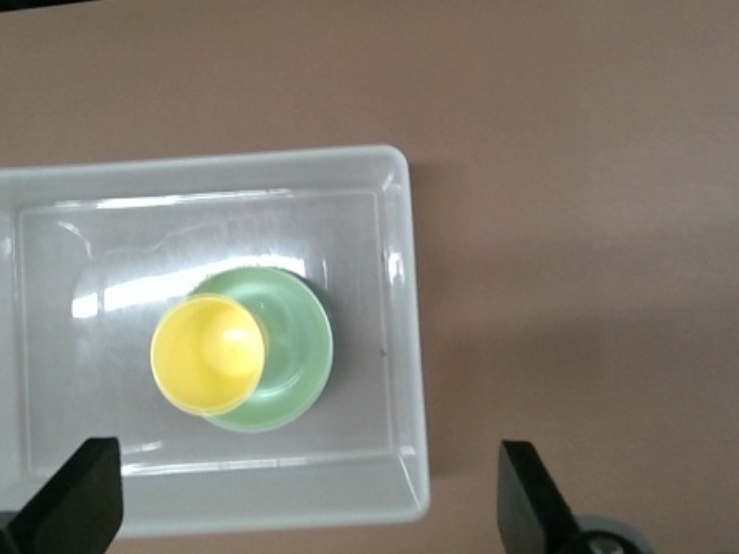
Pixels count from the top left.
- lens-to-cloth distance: no cloth visible
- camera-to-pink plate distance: not in view
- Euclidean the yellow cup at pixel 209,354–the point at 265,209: 140 mm
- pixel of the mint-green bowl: 296,338
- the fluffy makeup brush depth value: no fluffy makeup brush in view
